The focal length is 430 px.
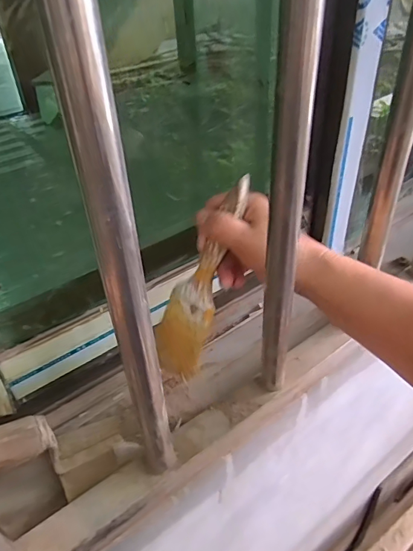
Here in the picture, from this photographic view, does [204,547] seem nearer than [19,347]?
No

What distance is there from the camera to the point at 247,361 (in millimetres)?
446

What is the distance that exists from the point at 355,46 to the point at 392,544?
0.949 meters

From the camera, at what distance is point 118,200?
191mm

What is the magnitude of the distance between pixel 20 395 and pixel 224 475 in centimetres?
20.1

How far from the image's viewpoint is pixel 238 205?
1.123 feet

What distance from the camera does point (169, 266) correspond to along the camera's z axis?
437mm

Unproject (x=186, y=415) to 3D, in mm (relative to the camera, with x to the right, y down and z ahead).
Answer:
(-19, 132, 403)

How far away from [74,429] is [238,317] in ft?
0.668

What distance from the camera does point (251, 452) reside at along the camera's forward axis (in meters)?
0.408

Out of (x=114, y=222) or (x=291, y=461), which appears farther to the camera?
(x=291, y=461)

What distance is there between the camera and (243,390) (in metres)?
0.391

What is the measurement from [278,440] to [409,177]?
42.7 cm

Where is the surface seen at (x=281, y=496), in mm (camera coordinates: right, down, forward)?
(96, 285, 552)

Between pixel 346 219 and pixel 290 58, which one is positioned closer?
pixel 290 58

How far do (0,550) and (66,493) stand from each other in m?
0.082

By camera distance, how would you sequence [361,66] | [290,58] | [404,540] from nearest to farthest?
[290,58]
[361,66]
[404,540]

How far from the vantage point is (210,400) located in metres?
0.419

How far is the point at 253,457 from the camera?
0.416m

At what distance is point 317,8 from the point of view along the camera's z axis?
20.6 cm

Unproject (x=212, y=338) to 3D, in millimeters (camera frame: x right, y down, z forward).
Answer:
(7, 69, 470)

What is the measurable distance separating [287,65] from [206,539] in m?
0.451

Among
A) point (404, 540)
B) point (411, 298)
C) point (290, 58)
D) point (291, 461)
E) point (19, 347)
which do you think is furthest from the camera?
point (404, 540)
